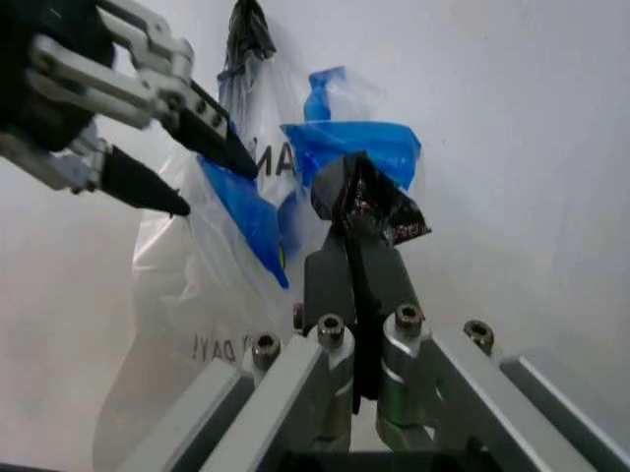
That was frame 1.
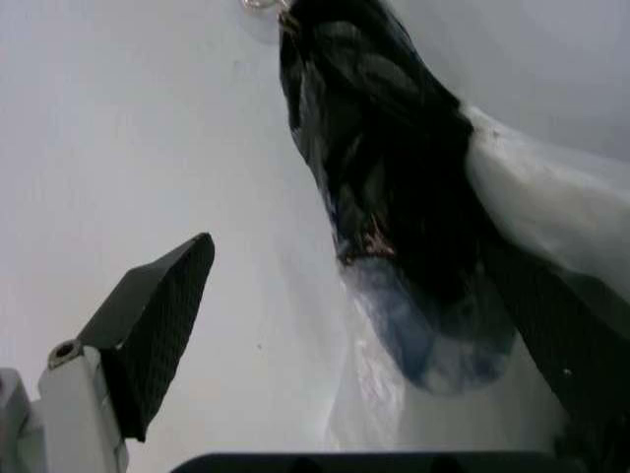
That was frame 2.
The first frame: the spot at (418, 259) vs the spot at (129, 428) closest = spot at (418, 259)
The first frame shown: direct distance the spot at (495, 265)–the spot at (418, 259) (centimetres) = 9.6
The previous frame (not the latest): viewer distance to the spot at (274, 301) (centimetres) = 37.7
